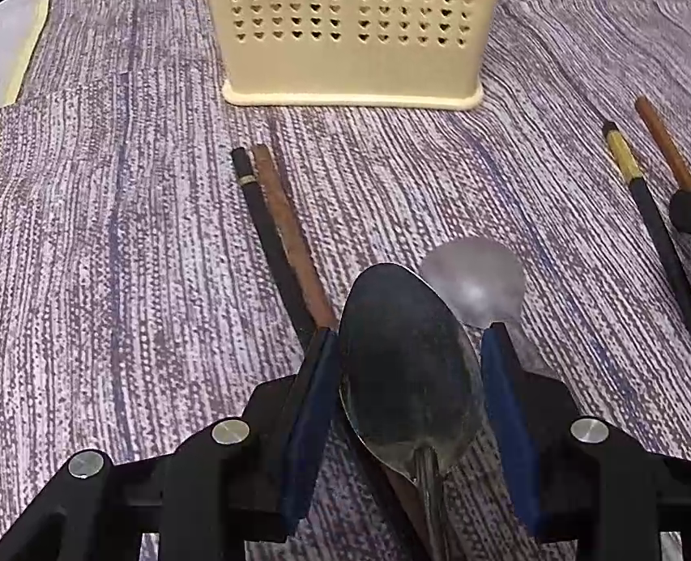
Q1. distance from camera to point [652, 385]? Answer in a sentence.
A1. The z-distance from the camera to point [652, 385] is 0.147 meters.

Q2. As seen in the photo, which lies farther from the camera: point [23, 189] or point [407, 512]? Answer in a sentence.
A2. For point [23, 189] versus point [407, 512], the deeper object is point [23, 189].

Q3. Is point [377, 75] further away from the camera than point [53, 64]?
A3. no

